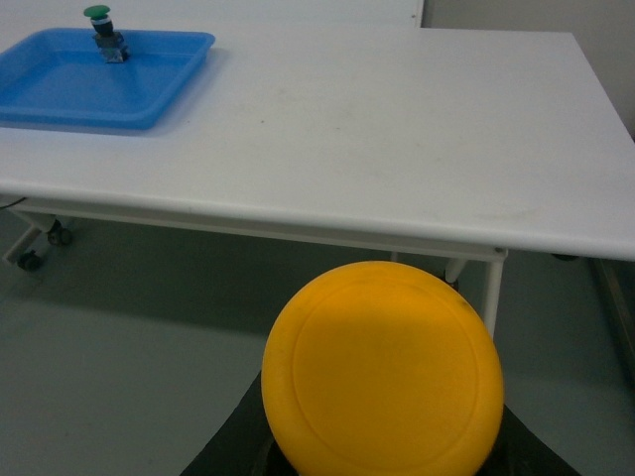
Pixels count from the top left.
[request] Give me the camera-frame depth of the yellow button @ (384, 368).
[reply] The yellow button @ (384, 368) lies at roughly 6.6 cm from the camera.
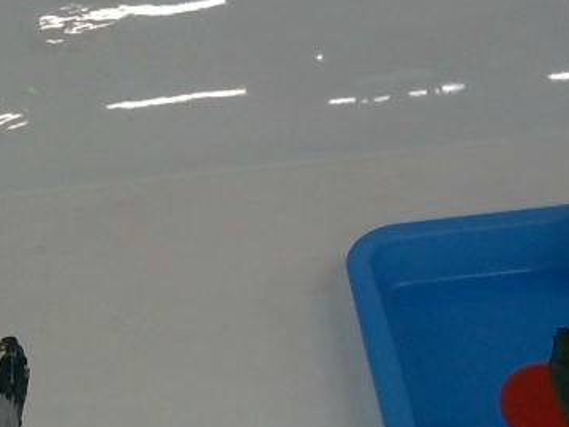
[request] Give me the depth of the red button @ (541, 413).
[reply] The red button @ (541, 413) lies at roughly 22.2 cm from the camera.
